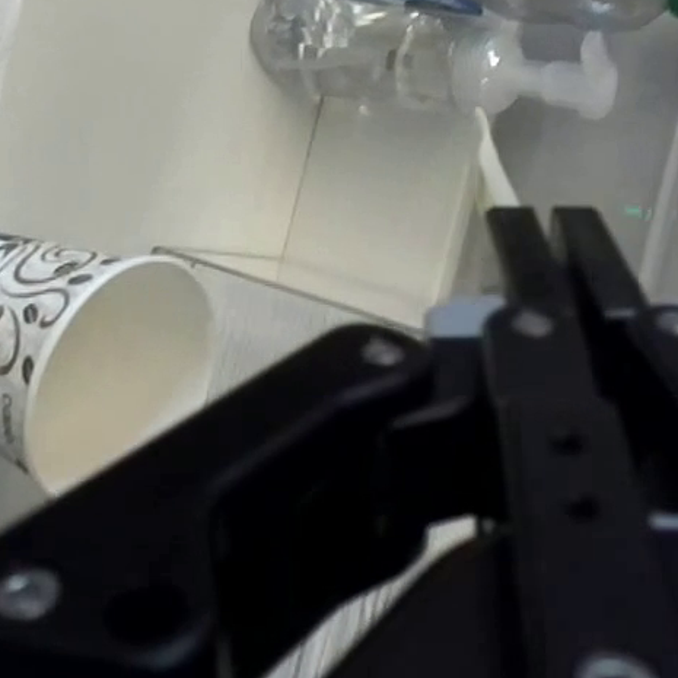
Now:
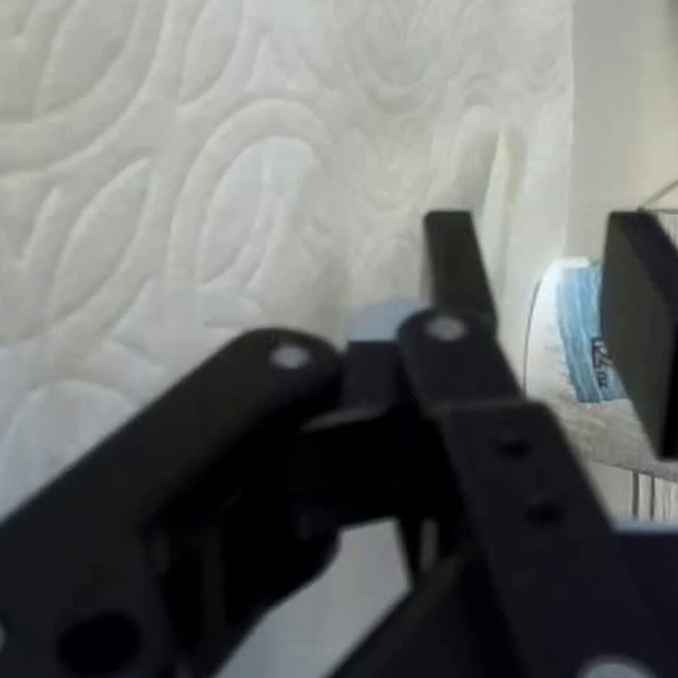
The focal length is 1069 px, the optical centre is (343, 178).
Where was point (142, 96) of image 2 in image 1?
out of view
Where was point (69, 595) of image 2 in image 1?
on the gripper
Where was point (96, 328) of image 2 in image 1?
out of view
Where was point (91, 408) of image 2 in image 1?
out of view
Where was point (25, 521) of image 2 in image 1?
on the gripper
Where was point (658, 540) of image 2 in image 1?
on the gripper
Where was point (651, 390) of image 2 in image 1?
on the gripper
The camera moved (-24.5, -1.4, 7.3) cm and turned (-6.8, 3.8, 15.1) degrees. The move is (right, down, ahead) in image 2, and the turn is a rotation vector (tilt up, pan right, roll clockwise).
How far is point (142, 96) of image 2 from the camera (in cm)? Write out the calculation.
In image 1: out of view, so can't triangulate
Depth ≈ 13.9 cm
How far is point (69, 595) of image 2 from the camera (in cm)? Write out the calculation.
In image 1: it moves with the camera, so can't triangulate
Depth ≈ 8.5 cm
